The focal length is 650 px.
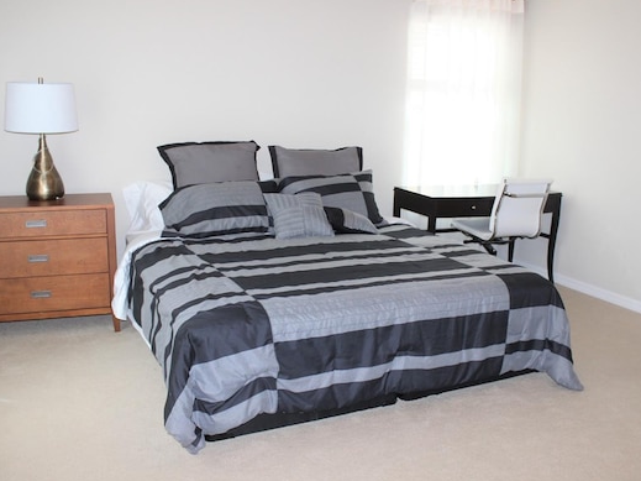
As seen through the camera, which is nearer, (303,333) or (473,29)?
(303,333)

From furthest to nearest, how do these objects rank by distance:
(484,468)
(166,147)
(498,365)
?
(166,147)
(498,365)
(484,468)

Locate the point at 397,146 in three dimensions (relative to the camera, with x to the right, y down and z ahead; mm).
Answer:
(582, -714, 4911)

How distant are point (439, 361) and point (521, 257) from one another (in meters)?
2.75

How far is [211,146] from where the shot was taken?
410cm

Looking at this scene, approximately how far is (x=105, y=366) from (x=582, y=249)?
3.37 m

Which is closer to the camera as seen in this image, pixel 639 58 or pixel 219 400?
pixel 219 400

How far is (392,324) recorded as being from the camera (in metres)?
2.73

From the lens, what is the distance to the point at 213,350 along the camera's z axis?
245 cm

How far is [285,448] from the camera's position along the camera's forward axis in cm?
258

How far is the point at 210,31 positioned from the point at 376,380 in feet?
8.70

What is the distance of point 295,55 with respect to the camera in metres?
4.48

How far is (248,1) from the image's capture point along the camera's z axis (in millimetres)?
4289

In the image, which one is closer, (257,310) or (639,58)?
(257,310)

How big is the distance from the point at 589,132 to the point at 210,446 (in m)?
3.48

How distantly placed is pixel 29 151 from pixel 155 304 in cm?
172

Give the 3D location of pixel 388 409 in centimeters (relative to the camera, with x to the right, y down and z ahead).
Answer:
(30, 76, 290)

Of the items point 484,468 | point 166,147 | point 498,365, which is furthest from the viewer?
point 166,147

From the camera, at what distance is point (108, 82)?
13.4 ft

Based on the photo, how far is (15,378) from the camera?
3156 mm

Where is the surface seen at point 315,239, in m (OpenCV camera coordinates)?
(-0.03, -0.01, 3.69)

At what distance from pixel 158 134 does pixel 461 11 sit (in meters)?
2.42

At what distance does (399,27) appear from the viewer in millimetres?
4729
